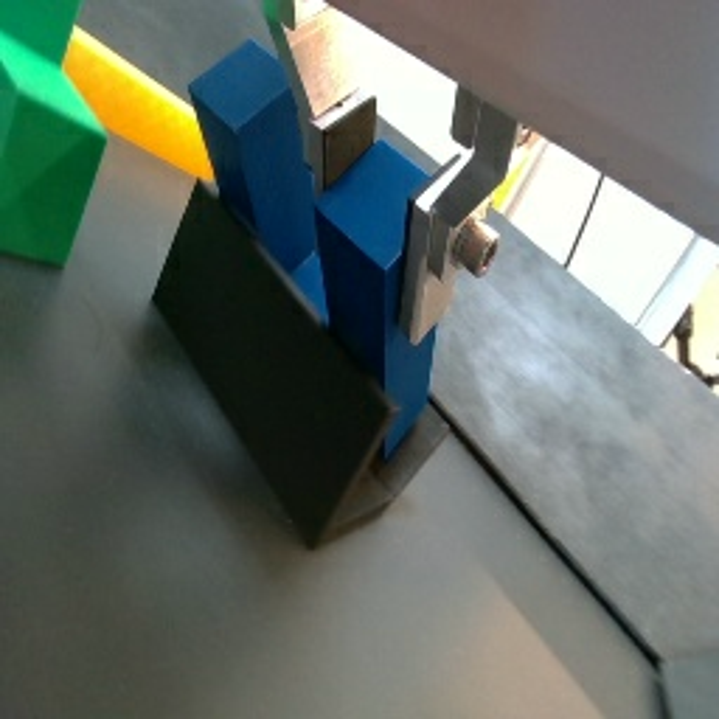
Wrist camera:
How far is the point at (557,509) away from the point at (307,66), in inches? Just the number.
12.3

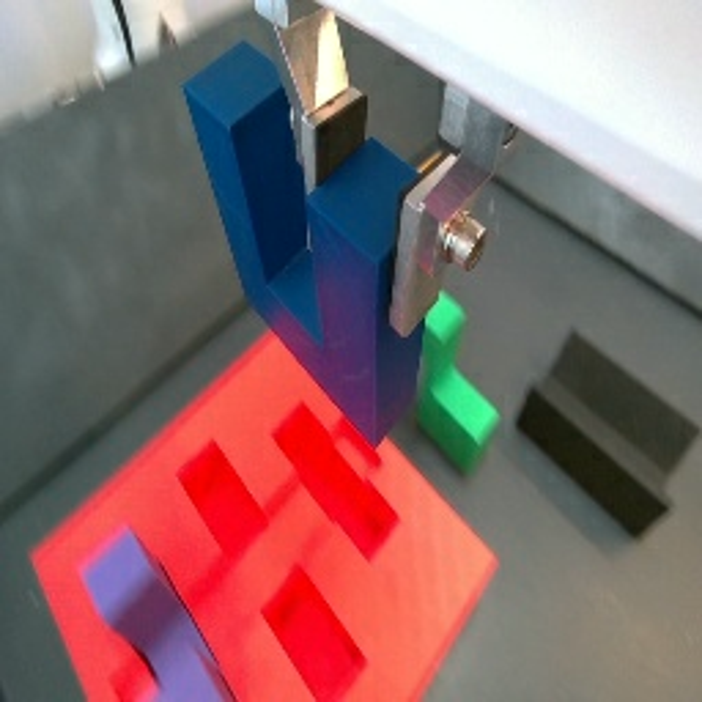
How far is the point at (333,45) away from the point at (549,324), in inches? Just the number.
16.0

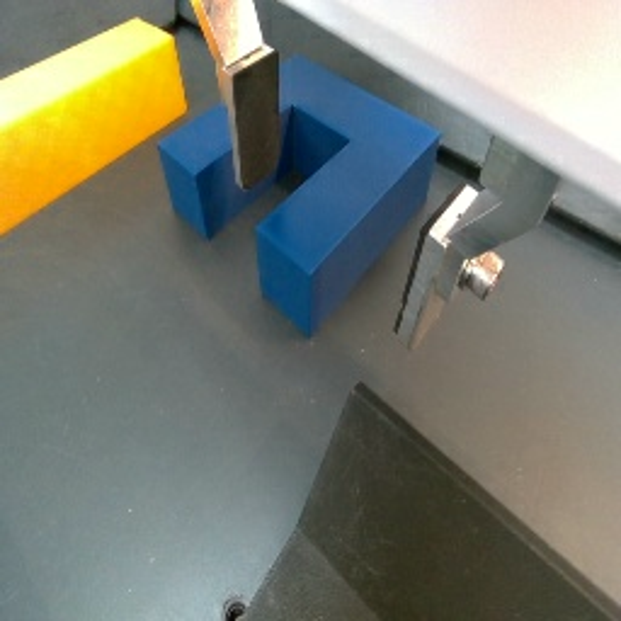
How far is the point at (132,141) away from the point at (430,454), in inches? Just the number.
8.7

